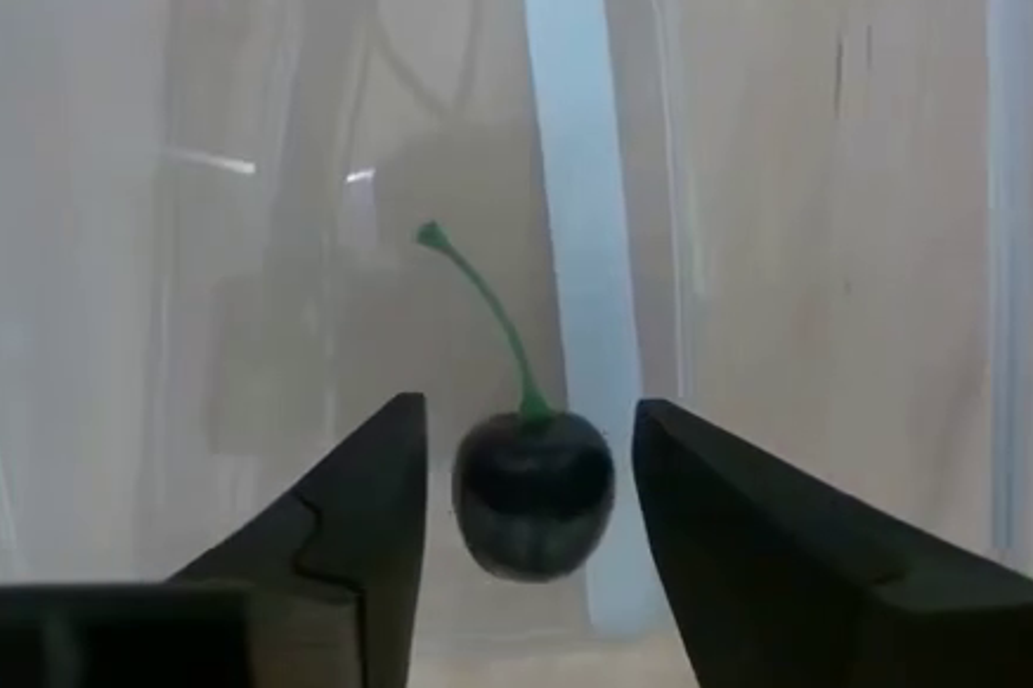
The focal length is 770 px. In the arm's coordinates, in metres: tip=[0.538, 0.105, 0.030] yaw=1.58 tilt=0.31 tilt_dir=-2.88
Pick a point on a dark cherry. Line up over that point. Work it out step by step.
Dark cherry: pixel (533, 474)
Where the gripper would land: (524, 431)
Offset right in the picture ≈ 0.001 m
Offset up in the picture ≈ -0.005 m
Picture right, in the arm's axes = (cos(yaw), sin(yaw)) = (cos(1.58), sin(1.58)) = (-0.009, 1.000)
Picture up, in the arm's axes = (-sin(yaw), cos(yaw)) = (-1.000, -0.009)
Move = offset right × picture right + offset up × picture up = 0.001 × (-0.009, 1.000) + (-0.005) × (-1.000, -0.009) = (0.005, 0.001) m
New position = tip + move = (0.538, 0.105) + (0.005, 0.001) = (0.543, 0.106) m
Distance to move = √(0.005² + 0.001²) = 0.005 m
Lined up before the move (within 0.02 m)? 0.005 < 0.02, so yes
